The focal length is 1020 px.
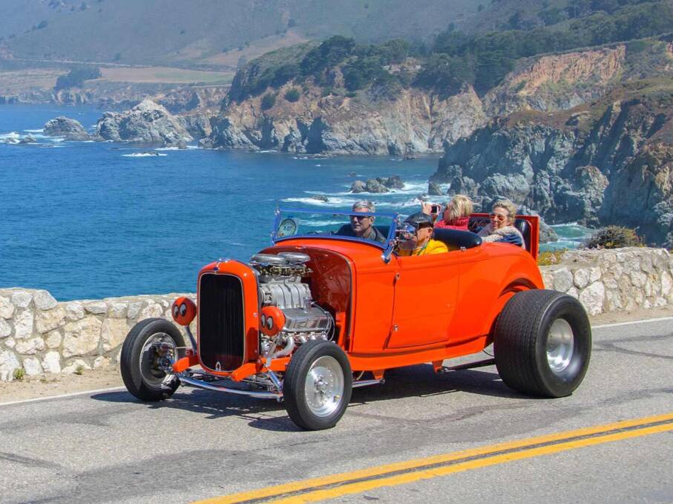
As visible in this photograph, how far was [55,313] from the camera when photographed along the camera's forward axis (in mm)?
9645

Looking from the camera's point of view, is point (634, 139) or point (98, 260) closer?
point (98, 260)

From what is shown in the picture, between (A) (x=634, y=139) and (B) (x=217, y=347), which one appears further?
(A) (x=634, y=139)

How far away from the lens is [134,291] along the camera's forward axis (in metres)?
52.9

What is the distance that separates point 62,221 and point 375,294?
2940 inches

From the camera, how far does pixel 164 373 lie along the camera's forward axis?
8.28m

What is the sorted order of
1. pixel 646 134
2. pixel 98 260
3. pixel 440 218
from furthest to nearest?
pixel 646 134
pixel 98 260
pixel 440 218

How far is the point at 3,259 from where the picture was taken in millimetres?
62405

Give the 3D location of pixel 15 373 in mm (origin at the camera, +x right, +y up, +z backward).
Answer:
(-2954, -1121, -9437)

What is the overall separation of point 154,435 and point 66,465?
864mm

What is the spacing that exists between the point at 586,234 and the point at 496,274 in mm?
63386

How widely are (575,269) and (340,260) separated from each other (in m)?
6.21

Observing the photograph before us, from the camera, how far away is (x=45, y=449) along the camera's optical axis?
689 centimetres

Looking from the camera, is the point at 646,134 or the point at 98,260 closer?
the point at 98,260

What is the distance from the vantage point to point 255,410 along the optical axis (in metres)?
7.98

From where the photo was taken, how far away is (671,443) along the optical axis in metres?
7.08

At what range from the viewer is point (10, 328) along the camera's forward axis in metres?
9.40

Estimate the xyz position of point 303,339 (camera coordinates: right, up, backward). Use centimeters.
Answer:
(-25, -65, -765)

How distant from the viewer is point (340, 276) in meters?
7.77

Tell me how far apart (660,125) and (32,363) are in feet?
234

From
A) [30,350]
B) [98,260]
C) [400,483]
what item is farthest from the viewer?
[98,260]

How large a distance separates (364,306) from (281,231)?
1.38 meters

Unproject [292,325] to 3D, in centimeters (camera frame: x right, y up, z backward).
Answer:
(-33, -55, -756)
